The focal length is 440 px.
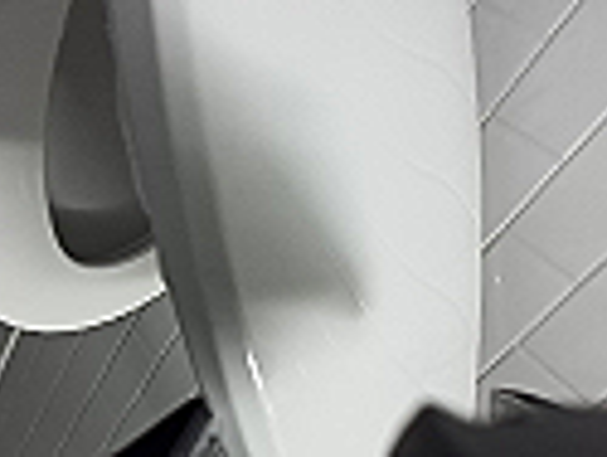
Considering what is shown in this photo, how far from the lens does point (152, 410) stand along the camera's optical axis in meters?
0.690

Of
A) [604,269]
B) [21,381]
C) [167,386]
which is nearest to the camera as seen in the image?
[604,269]

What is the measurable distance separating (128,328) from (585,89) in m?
0.684

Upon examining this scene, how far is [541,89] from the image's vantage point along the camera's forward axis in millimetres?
400

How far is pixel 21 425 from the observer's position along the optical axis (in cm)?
89.2

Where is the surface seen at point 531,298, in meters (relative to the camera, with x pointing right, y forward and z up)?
(0.203, 0.397, -0.063)

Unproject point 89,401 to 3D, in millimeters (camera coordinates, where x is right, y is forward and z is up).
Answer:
(-394, 774, -319)

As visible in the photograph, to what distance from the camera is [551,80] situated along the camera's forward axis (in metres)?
0.397

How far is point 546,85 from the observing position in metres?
0.399

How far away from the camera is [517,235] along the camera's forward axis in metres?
0.399

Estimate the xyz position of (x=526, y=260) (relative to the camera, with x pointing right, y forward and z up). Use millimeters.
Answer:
(198, 397, -28)

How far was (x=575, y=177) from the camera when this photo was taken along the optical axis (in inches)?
15.19

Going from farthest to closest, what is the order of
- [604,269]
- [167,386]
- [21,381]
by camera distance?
[21,381]
[167,386]
[604,269]

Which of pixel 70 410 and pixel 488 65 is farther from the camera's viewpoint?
pixel 70 410

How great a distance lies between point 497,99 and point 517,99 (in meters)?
0.017

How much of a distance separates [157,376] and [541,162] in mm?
605

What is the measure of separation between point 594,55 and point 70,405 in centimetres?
94.6

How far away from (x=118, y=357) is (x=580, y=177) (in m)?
0.703

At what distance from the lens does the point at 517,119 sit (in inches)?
16.09

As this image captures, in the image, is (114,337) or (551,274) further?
(114,337)

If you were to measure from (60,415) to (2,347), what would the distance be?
213mm

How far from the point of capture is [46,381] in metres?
0.842

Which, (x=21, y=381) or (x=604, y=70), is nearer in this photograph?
(x=604, y=70)
